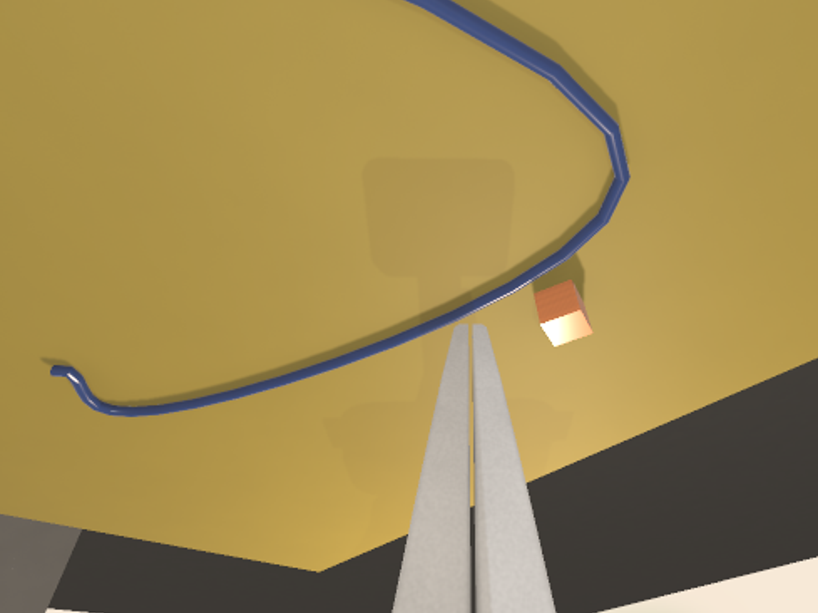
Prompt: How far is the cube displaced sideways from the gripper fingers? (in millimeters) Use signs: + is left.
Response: -40

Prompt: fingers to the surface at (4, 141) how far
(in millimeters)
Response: 162

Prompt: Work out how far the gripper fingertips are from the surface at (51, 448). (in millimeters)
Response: 312

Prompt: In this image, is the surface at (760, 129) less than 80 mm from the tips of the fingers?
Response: no

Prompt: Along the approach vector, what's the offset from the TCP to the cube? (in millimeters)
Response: 62

